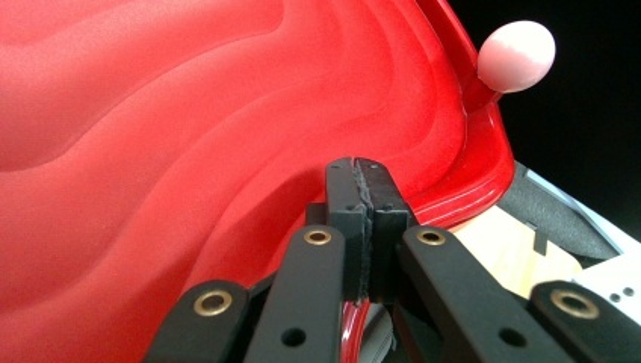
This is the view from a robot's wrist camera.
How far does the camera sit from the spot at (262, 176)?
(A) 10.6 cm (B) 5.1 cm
(A) 10.6 cm
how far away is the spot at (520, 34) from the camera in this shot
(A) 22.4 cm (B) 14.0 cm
(B) 14.0 cm
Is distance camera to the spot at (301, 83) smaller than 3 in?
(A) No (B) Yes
(A) No
